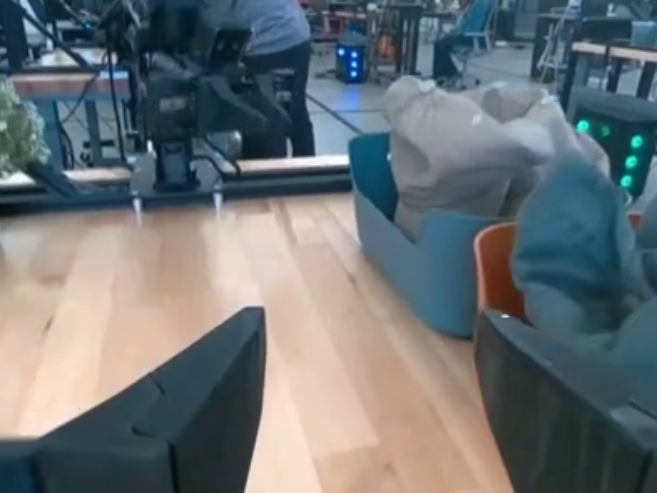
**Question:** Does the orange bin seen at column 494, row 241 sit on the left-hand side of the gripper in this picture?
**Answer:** no

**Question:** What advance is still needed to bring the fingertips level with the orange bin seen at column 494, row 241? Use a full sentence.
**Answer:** For the fingertips to be even with the orange bin seen at column 494, row 241, the arm must advance 26.4 centimetres.

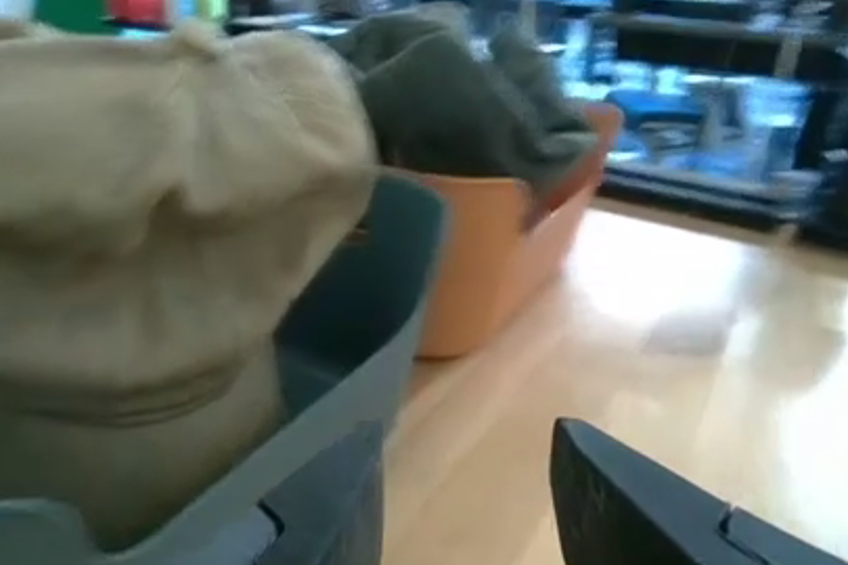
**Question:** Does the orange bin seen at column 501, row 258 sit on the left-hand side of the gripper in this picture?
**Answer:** no

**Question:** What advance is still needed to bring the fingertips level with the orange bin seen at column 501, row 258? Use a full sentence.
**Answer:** For the fingertips to be even with the orange bin seen at column 501, row 258, the arm must advance 28.2 centimetres.

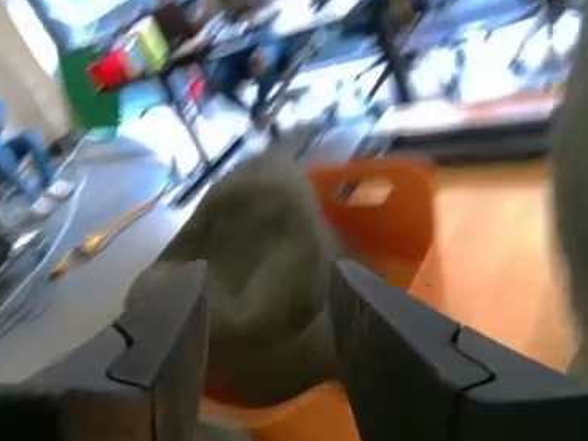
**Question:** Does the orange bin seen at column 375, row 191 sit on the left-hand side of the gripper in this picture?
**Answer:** no

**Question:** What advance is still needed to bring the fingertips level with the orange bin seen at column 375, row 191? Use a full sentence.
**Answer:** For the fingertips to be even with the orange bin seen at column 375, row 191, the arm must advance 36.7 centimetres.

